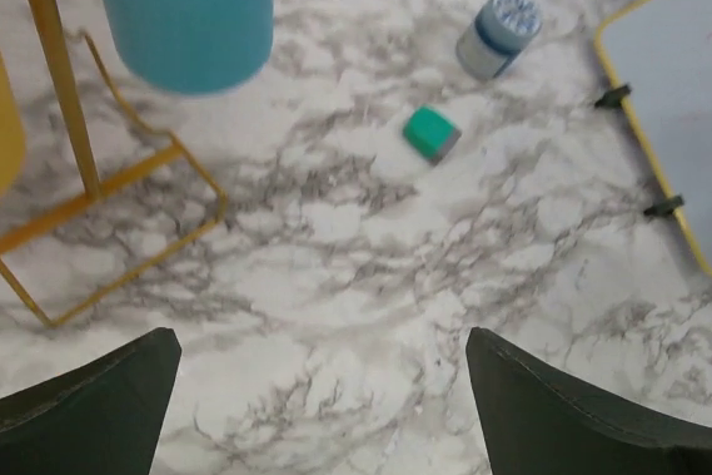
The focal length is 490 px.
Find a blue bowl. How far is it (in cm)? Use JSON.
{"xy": [189, 28], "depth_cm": 21.4}
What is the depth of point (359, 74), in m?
0.514
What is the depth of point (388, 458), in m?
0.407
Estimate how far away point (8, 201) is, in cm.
37.0
